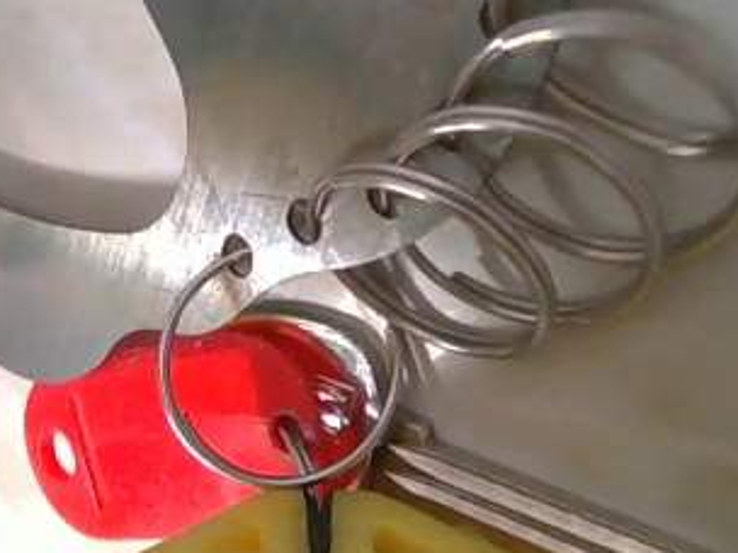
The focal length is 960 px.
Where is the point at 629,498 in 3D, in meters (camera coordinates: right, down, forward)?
(0.022, 0.019, 0.084)

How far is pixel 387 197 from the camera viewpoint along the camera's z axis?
86 millimetres

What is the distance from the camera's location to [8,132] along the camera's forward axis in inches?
4.67

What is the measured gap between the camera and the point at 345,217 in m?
0.088

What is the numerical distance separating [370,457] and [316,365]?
0.011m

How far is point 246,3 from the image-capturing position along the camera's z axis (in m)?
0.088

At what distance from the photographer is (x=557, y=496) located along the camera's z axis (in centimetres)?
8.8

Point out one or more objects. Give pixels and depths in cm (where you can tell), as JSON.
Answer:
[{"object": "key", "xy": [151, 447], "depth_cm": 11.0}, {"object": "keyring", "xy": [178, 403]}, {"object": "small ring", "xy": [258, 369]}]

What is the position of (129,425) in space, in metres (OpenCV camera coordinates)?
(-0.028, 0.017, 0.111)

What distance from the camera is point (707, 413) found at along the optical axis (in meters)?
0.078

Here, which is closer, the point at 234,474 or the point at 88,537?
the point at 234,474

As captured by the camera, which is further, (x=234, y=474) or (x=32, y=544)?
(x=32, y=544)

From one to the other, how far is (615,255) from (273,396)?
0.127 feet

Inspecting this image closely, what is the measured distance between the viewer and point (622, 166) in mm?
76

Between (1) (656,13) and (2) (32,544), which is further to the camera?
(2) (32,544)

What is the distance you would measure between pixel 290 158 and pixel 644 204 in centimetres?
3.3

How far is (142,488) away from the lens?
0.112m

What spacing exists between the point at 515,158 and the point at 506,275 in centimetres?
1.0
